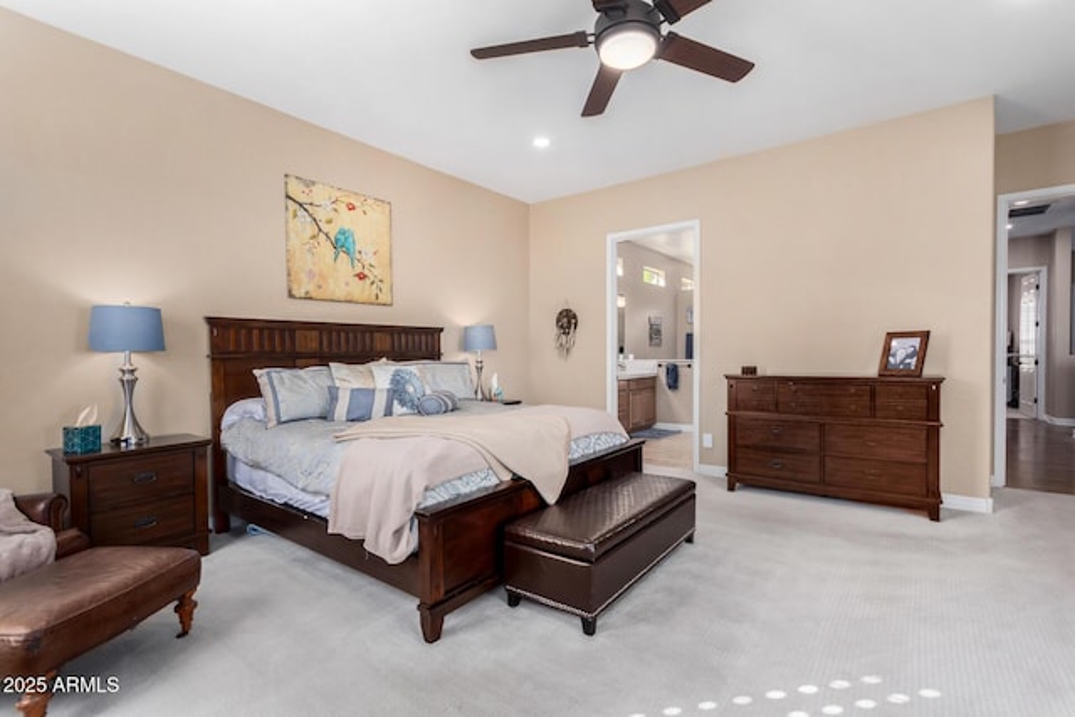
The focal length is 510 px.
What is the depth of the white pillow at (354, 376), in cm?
364.8
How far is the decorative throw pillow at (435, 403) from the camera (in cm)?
365.5
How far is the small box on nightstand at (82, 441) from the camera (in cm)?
269.9
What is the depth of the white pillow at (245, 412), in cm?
346.9
